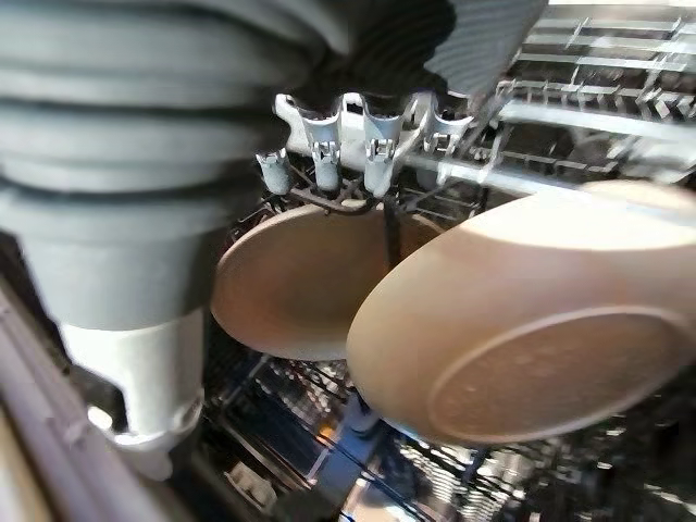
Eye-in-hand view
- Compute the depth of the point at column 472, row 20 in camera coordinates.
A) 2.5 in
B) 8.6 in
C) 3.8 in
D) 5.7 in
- A)
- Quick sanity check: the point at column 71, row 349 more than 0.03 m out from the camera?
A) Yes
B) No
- A)
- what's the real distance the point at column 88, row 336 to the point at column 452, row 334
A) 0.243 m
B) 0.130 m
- B)
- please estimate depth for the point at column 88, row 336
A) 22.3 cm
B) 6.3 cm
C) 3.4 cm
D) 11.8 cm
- B)
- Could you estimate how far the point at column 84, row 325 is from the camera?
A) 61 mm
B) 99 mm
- A)
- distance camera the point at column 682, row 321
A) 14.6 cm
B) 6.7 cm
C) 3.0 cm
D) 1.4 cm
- A)
